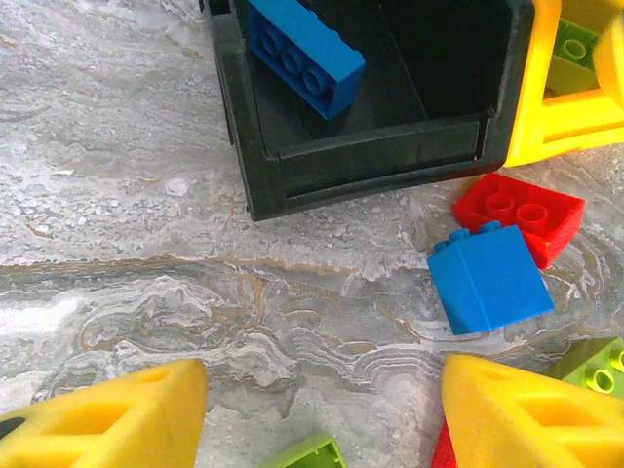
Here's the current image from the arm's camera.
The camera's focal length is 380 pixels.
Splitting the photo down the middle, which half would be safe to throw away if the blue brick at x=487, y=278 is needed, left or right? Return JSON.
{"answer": "left"}
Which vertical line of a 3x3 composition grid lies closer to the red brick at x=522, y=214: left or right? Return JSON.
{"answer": "right"}
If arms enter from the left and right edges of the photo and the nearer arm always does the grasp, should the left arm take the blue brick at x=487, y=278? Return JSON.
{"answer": "no"}
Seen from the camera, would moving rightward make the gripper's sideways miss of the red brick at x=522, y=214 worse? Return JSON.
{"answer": "no"}
